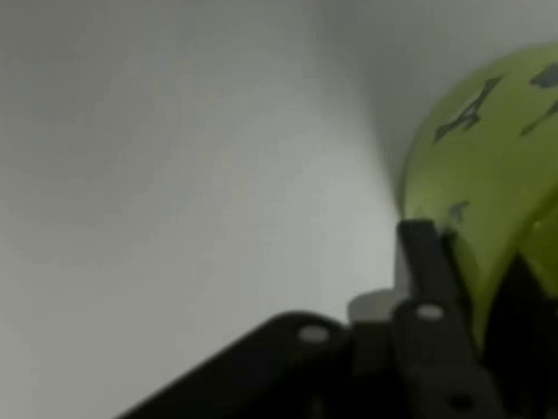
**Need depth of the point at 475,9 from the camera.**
20.9 centimeters

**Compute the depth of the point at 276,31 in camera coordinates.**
21.3 centimeters

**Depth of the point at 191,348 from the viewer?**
24.9 centimeters

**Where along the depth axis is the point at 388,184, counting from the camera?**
22.7 centimeters

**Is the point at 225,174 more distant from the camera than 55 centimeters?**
no

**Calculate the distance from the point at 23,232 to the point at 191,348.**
5.9 centimeters

